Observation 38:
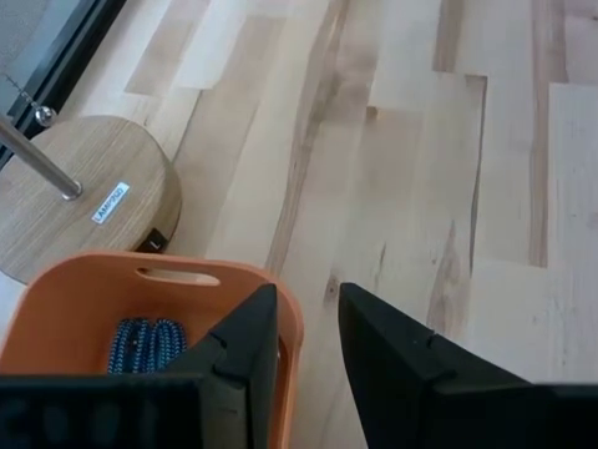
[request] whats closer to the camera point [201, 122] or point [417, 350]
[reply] point [417, 350]
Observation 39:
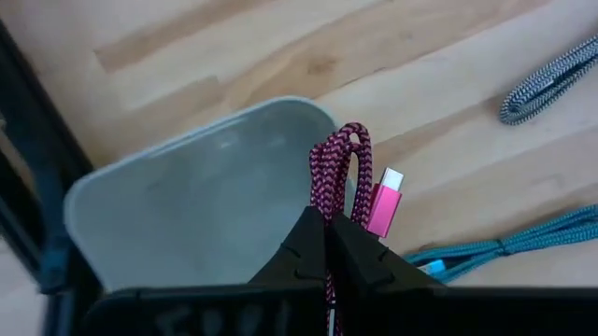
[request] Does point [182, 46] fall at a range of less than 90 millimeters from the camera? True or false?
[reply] false
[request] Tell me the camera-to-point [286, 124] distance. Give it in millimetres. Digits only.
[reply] 210
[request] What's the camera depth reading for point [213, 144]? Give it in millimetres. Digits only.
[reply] 211
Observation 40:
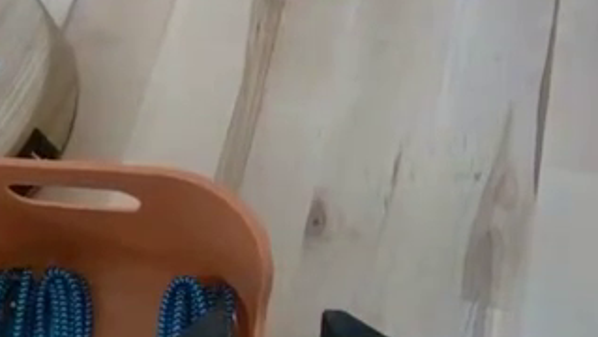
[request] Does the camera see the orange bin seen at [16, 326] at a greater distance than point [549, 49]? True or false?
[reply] false
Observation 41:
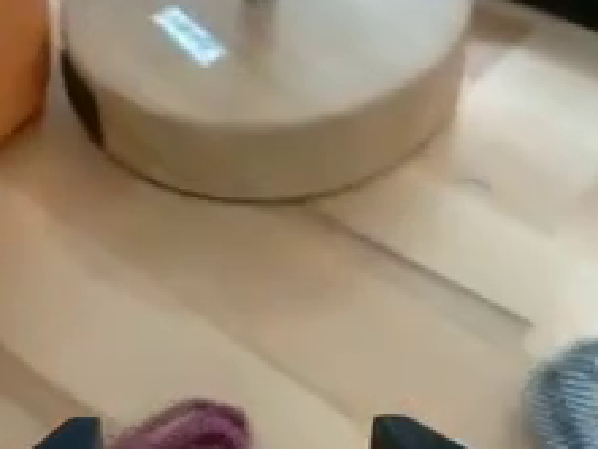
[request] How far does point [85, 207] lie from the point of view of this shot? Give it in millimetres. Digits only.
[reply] 288
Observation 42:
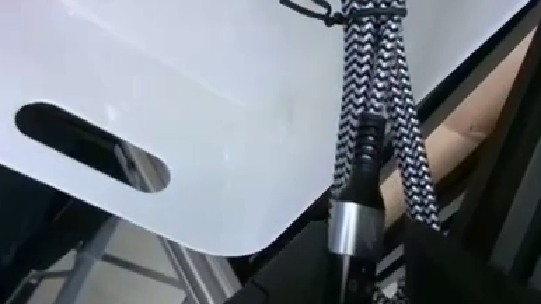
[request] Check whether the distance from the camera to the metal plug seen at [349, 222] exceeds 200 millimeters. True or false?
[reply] false
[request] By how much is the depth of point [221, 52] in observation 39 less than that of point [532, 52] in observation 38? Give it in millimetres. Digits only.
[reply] 138
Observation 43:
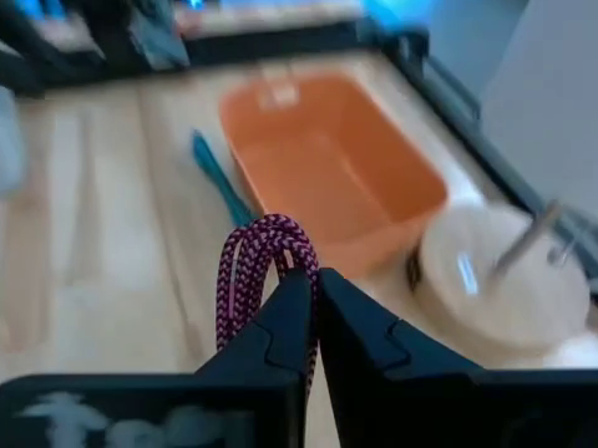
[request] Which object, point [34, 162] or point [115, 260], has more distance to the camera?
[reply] point [34, 162]
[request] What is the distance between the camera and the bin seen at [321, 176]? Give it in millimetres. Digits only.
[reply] 432
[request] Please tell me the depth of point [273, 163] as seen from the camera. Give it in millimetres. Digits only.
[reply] 436
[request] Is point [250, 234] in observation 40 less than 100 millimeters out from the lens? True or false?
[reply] false
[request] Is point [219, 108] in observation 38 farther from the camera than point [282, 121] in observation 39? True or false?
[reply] true
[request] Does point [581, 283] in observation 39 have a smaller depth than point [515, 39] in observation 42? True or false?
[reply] false
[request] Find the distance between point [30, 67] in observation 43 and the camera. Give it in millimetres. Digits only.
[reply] 216
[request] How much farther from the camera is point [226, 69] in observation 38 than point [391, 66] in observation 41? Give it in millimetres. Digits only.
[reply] 80
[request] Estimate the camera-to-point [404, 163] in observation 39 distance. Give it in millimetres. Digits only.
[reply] 219
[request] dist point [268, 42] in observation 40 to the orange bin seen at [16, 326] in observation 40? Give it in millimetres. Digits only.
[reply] 171
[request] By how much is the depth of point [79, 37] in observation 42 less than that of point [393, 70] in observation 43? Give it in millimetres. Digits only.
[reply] 365
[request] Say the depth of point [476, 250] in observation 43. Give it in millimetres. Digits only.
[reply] 351
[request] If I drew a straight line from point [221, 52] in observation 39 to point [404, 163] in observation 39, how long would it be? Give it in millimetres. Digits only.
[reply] 148
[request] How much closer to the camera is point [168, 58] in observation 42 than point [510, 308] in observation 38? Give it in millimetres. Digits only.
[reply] 35
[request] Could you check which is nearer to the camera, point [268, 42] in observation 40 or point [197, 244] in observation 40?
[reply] point [197, 244] in observation 40
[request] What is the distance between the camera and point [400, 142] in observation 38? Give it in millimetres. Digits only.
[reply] 311
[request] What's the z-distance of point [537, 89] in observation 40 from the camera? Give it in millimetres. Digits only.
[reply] 280
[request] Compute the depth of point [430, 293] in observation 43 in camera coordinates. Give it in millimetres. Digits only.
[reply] 331
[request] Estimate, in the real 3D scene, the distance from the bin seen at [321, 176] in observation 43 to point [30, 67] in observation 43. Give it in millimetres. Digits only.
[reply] 279
